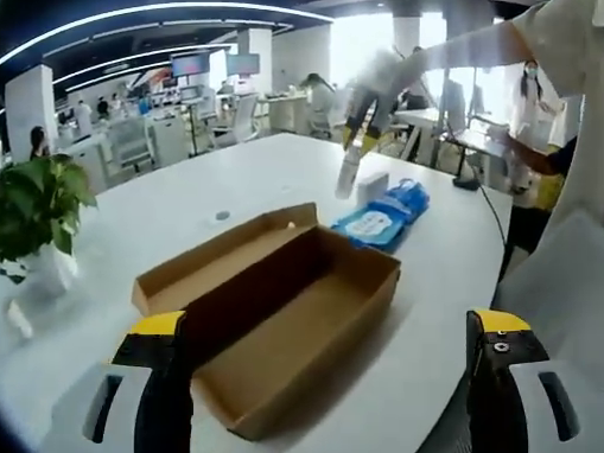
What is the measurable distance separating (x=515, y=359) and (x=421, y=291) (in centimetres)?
35.8

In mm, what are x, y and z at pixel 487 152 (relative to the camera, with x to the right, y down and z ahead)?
(709, -275, 739)

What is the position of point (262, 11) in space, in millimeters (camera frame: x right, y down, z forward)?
(-990, -4428, 3752)

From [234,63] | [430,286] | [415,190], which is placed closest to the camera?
[430,286]

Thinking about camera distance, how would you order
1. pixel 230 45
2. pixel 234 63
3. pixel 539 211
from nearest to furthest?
1. pixel 539 211
2. pixel 234 63
3. pixel 230 45

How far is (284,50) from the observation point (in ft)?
17.48

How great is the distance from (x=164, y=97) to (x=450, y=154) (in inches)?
224.11

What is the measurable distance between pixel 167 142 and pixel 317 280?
2989 millimetres

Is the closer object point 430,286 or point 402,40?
point 430,286

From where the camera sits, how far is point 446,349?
281 mm

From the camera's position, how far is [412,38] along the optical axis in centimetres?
355.2

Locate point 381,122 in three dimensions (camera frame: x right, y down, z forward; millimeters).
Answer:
(141, -186, 406)

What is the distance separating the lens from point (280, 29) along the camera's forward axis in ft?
16.34

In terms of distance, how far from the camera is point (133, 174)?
8.472 ft

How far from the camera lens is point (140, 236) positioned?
548mm

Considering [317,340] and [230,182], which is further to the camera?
[230,182]

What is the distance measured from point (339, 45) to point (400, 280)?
594.5 cm

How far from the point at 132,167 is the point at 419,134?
10.968 feet

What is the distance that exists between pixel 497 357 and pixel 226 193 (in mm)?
741

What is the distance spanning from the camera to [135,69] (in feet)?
14.11

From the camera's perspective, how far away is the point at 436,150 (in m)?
1.05

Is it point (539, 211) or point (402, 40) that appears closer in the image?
point (539, 211)

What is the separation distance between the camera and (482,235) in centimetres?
48.5
